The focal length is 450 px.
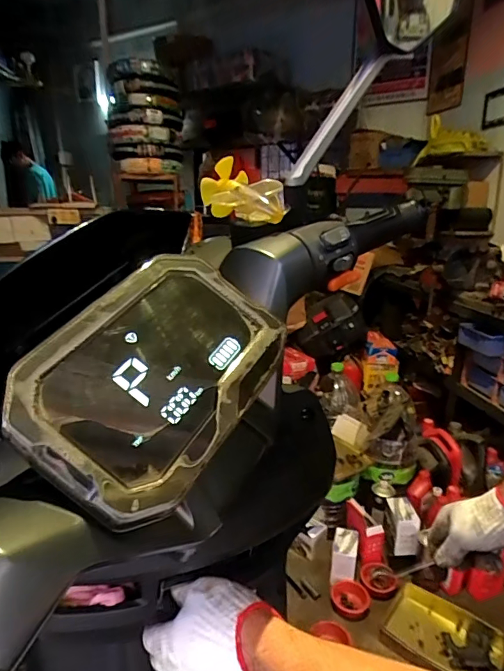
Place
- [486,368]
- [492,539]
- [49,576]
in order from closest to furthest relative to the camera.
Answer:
[49,576]
[492,539]
[486,368]

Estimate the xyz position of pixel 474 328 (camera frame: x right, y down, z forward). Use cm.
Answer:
(101.5, -3.1, 205.4)

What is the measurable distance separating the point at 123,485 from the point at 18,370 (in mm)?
81

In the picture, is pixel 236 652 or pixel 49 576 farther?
pixel 236 652

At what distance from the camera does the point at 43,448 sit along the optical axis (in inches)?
8.81

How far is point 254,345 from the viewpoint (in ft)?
0.997

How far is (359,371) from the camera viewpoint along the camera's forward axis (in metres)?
2.762

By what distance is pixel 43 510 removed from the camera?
22.1cm

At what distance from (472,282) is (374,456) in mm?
992

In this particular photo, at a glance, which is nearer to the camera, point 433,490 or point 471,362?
point 433,490

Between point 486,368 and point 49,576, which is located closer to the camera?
point 49,576

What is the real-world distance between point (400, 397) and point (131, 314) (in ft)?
5.888

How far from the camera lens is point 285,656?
310mm

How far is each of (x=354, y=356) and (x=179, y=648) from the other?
2.514 m

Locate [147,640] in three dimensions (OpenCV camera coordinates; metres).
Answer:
(-0.092, 0.269, 0.398)

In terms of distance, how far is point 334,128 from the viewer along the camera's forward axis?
15.45 inches

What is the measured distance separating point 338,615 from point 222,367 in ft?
5.109

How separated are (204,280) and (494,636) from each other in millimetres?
1638

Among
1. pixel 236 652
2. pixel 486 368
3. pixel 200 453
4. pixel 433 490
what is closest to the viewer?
pixel 200 453

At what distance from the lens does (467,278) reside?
2.203 meters

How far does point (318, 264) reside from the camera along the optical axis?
0.376 metres

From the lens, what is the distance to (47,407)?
0.236 metres

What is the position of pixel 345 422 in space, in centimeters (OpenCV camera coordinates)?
(45.1, 42.3, 218.7)
